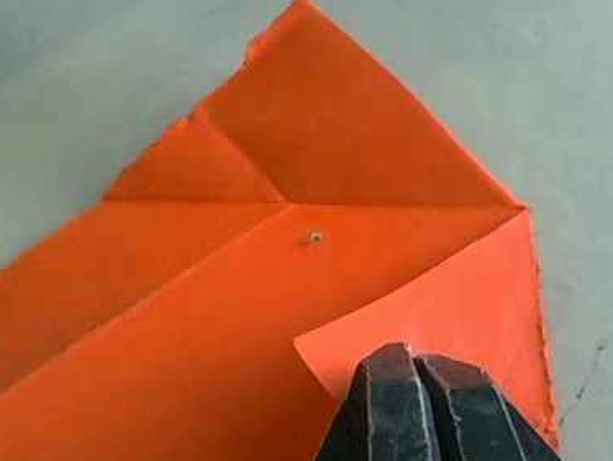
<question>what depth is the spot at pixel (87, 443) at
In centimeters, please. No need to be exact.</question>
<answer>12</answer>
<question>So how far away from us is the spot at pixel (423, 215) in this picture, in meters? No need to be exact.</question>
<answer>0.14</answer>
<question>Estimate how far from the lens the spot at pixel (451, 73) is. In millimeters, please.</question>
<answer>172</answer>
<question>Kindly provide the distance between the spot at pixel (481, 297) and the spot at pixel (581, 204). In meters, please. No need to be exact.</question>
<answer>0.04</answer>
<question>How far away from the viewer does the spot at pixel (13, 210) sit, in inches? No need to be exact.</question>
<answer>7</answer>
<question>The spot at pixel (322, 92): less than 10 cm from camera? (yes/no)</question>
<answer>No</answer>
